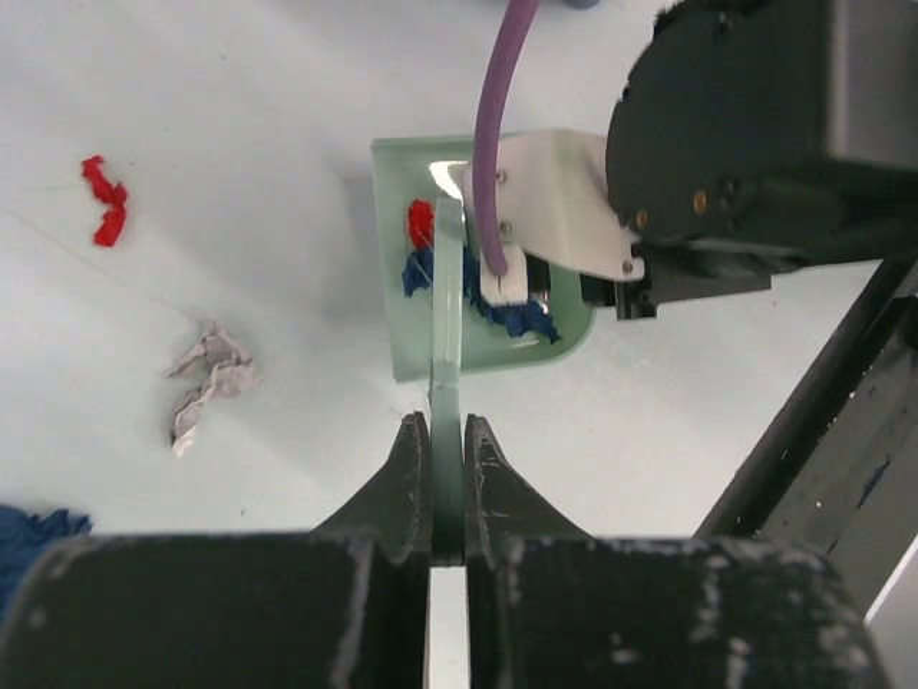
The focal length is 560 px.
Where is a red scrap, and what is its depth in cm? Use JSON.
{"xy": [112, 194], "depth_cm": 34.4}
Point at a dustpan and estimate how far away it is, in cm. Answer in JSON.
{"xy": [403, 172], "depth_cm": 32.4}
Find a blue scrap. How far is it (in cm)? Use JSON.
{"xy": [521, 319], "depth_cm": 34.0}
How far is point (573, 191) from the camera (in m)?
0.213
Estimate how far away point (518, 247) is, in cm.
22.1
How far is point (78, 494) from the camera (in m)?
0.348
